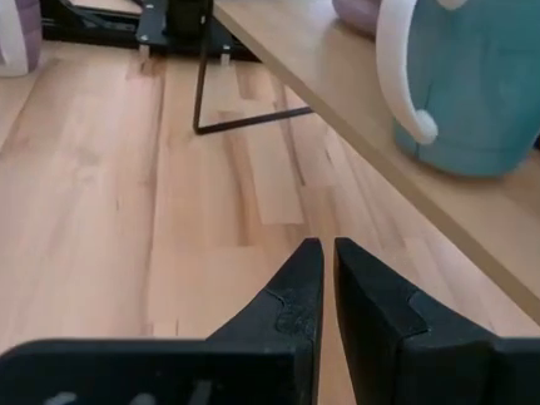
fingers to the teal mug at (489, 35) forward along the tool axis:
0.092m
the teal mug at (489, 35) L/R of the fingertips:
right
EE vertical move in image to aim at the teal mug at (489, 35):
up
